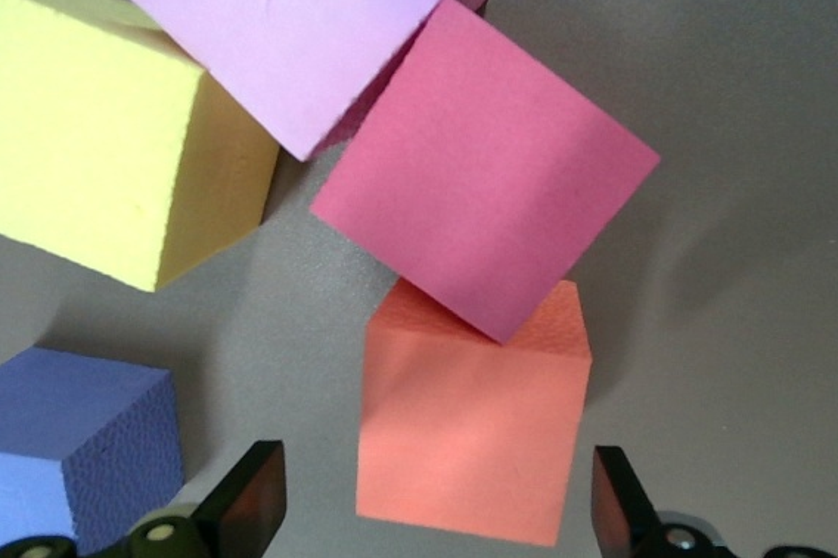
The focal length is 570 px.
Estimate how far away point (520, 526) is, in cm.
16.4
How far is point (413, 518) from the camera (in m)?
0.166
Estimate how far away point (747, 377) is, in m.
0.207
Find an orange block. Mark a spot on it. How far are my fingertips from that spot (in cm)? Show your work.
Where the fingertips would meet: at (439, 479), depth ≈ 16.4 cm
Orange block: at (471, 434), depth ≈ 15.6 cm
Forward = object depth - fingertip depth = 15.6 - 16.4 = -0.8 cm
Right of the fingertips ≈ 0.9 cm
Down from the fingertips ≈ -1.6 cm
Distance = sqrt(forward^2 + right^2 + down^2) = sqrt((-0.8)^2 + 0.9^2 + (-1.6)^2) = 2.0 cm
